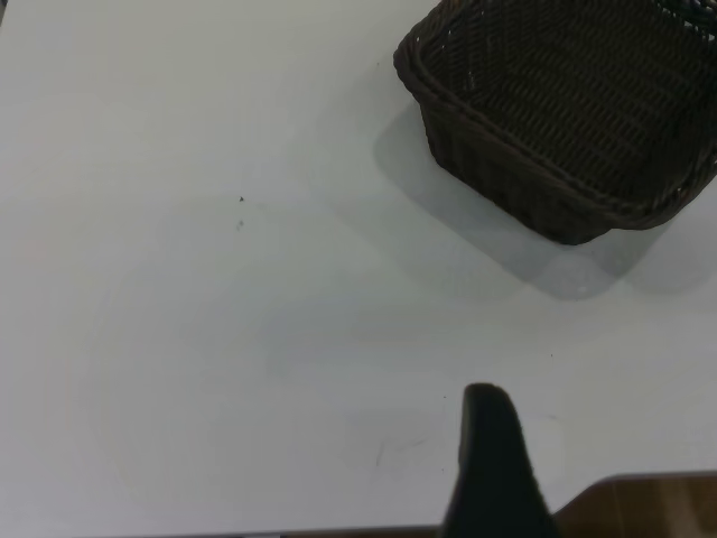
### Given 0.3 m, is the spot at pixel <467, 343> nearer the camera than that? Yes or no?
No

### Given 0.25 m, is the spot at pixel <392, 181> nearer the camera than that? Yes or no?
No

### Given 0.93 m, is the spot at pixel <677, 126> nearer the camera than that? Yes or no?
Yes

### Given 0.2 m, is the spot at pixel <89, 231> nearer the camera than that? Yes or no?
No

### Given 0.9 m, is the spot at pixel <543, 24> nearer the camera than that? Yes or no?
Yes

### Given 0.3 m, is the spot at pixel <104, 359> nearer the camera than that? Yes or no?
No

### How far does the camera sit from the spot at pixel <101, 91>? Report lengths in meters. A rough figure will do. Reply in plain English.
About 0.55 m from the camera.

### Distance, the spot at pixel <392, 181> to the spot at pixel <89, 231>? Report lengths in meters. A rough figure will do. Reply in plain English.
Straight line: 0.22 m.

